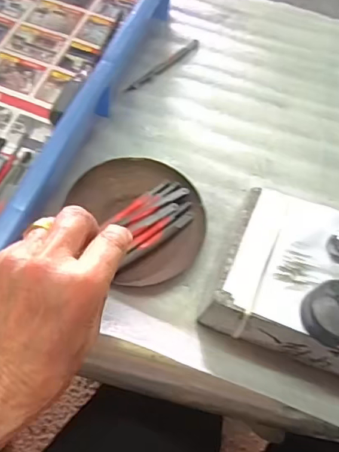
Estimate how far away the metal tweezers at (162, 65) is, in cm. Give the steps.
Edges: (126, 91), (198, 40)
True size across the view ~ 9.0 cm
Apparent size = sqrt((198 - 126)**2 + (91 - 40)**2) = 88 px
Focal length ~ 480 px
Distance = focal length * true size / apparent size = 480 * 9.0 / 88 = 49.1 cm
